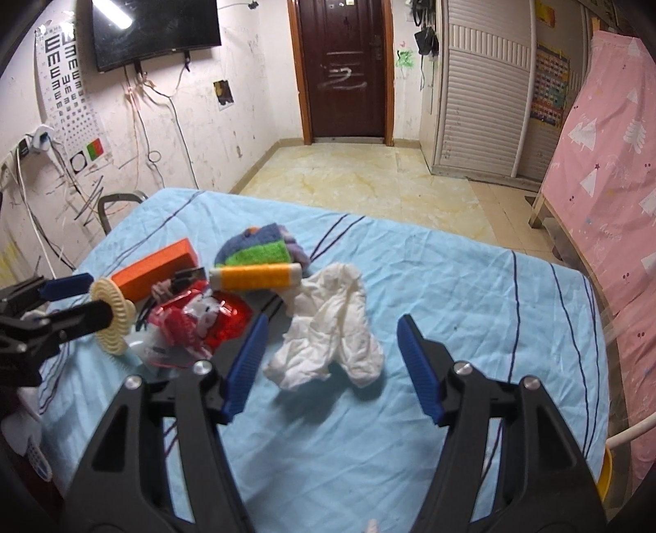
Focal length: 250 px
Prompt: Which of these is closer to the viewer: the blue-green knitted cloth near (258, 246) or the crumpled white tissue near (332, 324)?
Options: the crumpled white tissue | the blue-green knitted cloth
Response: the crumpled white tissue

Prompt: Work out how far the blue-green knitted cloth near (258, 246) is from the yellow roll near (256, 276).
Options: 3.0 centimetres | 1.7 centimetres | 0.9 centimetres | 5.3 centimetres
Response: 3.0 centimetres

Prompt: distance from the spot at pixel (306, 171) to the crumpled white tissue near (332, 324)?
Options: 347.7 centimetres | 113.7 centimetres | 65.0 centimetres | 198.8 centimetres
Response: 198.8 centimetres

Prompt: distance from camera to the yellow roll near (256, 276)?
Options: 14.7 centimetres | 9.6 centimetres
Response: 14.7 centimetres

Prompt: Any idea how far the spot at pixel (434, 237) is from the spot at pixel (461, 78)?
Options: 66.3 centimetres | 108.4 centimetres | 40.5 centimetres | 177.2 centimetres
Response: 177.2 centimetres

